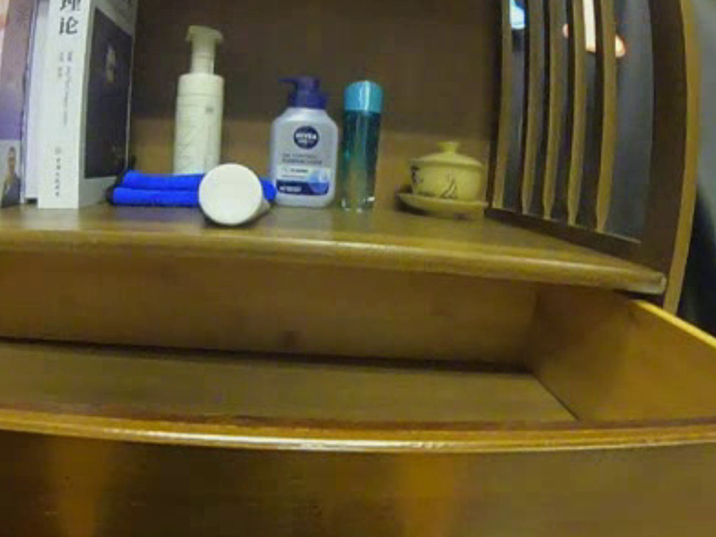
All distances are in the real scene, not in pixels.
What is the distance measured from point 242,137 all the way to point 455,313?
0.331 metres

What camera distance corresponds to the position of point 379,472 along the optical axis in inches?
4.80

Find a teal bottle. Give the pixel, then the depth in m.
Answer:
(360,141), 0.554 m

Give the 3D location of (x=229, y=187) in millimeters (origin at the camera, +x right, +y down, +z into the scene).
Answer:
(-70, -53, 327)

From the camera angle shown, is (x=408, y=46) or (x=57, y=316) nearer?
(x=57, y=316)

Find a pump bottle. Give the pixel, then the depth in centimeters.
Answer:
(200,101), 51.9 centimeters

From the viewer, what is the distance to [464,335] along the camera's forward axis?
1.530 ft

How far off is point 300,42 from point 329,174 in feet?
0.682

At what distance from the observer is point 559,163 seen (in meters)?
0.514

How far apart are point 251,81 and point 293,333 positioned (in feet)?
1.147

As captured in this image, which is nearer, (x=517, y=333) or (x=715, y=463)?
(x=715, y=463)

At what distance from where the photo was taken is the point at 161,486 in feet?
0.380

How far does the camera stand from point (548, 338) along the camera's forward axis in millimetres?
442

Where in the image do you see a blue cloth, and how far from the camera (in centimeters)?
[159, 183], 46.6 centimeters

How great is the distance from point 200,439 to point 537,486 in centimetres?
8.0

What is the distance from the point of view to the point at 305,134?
530mm

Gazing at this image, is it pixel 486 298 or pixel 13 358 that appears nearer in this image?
pixel 13 358

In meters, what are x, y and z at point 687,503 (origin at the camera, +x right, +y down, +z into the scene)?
(0.098, 0.071, 0.140)

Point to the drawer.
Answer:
(232, 503)

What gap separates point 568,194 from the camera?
47.8cm

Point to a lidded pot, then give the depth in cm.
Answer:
[450, 178], 56.4 cm

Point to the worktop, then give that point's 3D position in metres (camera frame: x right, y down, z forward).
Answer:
(357, 242), at (0.000, -0.017, 0.325)

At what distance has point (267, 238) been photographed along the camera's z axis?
0.311 metres
